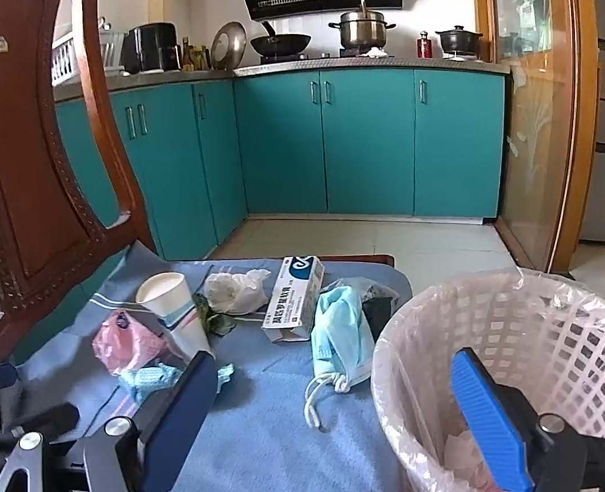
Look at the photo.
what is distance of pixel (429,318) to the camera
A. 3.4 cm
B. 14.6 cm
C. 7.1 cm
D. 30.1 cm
D
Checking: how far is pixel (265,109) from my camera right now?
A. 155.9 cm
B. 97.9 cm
A
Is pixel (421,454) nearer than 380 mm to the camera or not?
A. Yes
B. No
A
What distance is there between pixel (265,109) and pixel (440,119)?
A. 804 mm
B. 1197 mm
A
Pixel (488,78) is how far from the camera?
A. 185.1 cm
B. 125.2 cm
B
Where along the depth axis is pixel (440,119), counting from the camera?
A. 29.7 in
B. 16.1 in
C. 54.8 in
C
